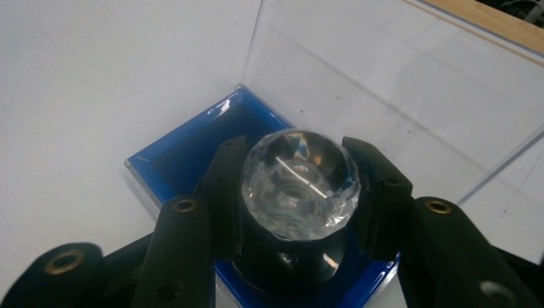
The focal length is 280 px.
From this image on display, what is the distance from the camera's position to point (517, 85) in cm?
21.4

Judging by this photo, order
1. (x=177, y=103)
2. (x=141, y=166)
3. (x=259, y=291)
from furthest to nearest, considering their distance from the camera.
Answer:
(x=177, y=103), (x=141, y=166), (x=259, y=291)

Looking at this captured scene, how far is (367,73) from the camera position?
218mm

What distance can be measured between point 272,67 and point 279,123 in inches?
2.84

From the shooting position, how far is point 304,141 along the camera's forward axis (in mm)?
90

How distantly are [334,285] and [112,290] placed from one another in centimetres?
8.0

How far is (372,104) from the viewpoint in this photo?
0.20 m

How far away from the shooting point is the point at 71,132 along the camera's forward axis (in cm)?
18.2

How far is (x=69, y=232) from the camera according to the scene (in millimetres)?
146

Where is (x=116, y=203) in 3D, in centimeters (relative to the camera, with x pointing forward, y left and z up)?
(15.6, 8.7, -2.8)

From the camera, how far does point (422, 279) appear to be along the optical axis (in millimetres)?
64

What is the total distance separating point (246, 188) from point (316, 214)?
0.073 feet

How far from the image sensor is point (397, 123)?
7.53 inches

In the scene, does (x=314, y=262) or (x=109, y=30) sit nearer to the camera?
(x=314, y=262)

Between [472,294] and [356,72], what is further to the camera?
[356,72]

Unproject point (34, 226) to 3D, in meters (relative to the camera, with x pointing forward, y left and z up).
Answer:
(0.148, 0.127, -0.039)

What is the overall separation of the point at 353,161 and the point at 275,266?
45mm
